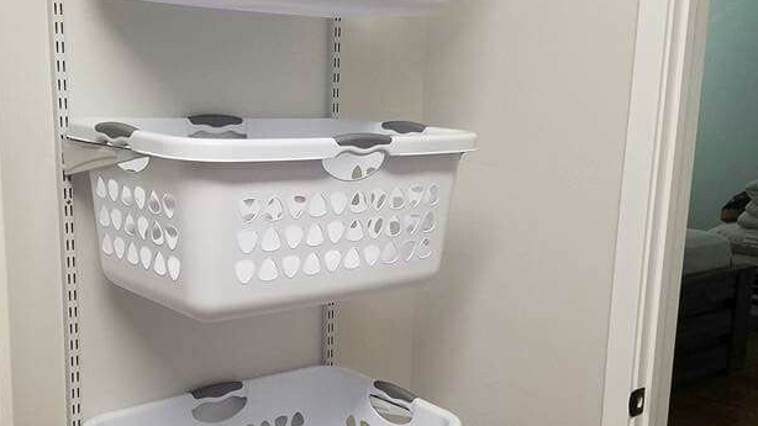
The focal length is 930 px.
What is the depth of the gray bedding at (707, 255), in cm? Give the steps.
Endpoints: (683, 253), (732, 253)
Actual span ≈ 23.1 cm
Span in the image = 732 − 683 = 49 px
Distance from the camera = focal length × actual span ÷ span in the image = 930 × 23.1 ÷ 49 = 438.4 cm
